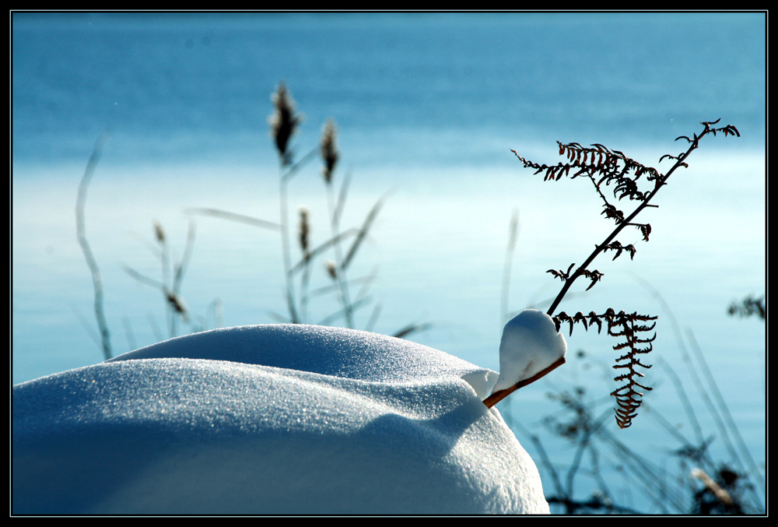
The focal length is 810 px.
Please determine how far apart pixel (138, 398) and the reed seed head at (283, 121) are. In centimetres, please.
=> Just about 91.9 centimetres.
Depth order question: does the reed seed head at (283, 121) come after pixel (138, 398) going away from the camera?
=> yes
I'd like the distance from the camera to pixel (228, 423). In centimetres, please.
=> Somewhere near 108.6 centimetres.
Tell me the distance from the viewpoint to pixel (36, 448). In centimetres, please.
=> 106.1 centimetres.
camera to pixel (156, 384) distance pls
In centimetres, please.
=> Looks like 116.7 centimetres.
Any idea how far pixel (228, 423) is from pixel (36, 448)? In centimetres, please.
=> I get 24.8 centimetres.
